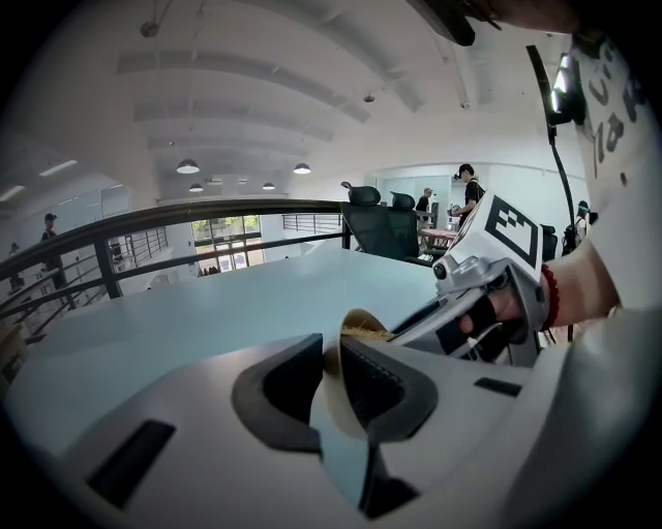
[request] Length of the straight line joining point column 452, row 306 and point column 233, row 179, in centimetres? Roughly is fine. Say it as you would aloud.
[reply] Seven hundred four centimetres
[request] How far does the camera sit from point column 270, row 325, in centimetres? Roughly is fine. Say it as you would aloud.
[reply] Twenty-six centimetres
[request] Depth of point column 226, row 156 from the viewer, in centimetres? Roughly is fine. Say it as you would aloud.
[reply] Three hundred ninety-nine centimetres
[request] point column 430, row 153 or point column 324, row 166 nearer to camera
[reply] Point column 430, row 153
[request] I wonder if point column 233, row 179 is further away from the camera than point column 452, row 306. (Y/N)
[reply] Y
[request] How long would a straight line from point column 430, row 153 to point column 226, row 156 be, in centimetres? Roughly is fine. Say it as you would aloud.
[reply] Five hundred ninety-one centimetres
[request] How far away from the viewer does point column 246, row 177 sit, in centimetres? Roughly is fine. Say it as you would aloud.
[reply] Five hundred thirty-five centimetres
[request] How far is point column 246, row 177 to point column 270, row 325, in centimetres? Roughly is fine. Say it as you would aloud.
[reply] Six hundred ninety-four centimetres
